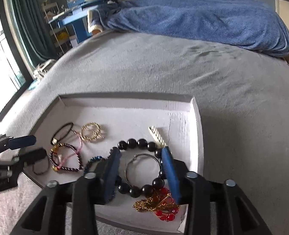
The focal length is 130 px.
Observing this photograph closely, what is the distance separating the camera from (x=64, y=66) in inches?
17.48

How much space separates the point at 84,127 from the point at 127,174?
0.397 feet

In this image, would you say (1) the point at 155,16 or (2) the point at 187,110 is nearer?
(2) the point at 187,110

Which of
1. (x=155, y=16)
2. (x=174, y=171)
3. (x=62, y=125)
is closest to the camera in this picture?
(x=174, y=171)

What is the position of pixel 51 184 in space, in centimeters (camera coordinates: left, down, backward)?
(5.9, 4.2, -6.0)

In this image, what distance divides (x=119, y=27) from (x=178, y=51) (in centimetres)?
53.0

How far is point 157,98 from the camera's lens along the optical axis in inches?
8.44

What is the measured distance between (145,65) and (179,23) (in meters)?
0.483

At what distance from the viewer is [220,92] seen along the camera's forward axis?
0.844ft

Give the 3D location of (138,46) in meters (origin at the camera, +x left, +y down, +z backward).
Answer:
(0.021, -0.292, -0.490)

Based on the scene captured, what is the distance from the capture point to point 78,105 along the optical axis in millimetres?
268

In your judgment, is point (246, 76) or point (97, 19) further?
point (97, 19)

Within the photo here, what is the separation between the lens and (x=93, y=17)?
64.7 cm

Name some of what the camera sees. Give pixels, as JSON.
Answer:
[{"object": "big black bead bracelet", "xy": [132, 143]}, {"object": "thin hoop", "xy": [141, 154]}]

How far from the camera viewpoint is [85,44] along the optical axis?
1.844 ft

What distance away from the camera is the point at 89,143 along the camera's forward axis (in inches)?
7.95

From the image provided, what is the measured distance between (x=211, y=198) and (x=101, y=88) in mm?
315

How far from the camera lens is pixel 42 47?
121.5cm
